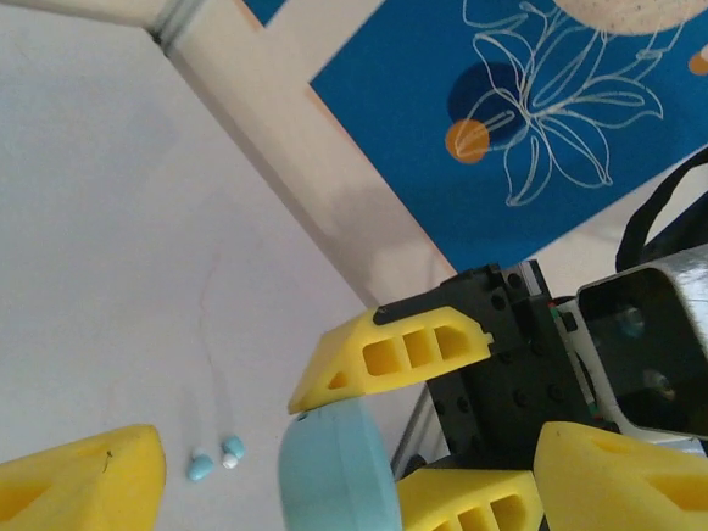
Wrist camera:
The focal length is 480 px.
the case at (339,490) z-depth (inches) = 4.3
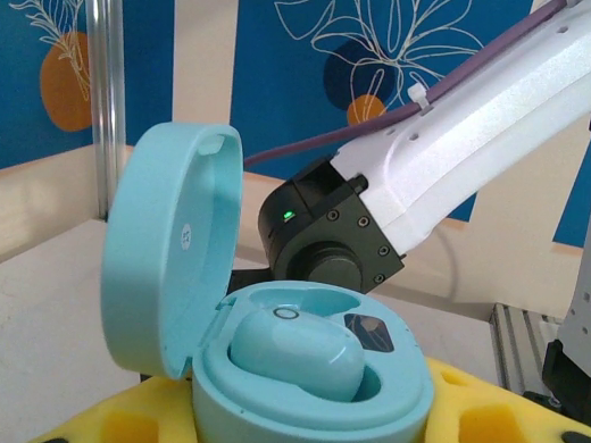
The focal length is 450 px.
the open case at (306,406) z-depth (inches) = 2.4
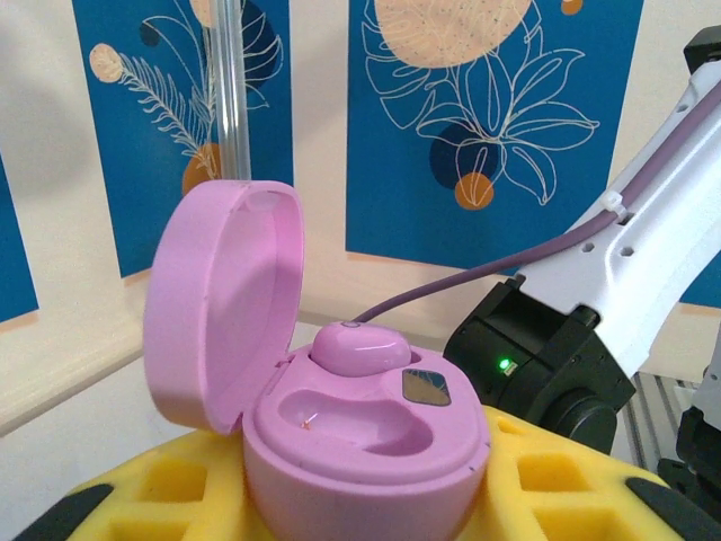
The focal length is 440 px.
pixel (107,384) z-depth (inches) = 25.1
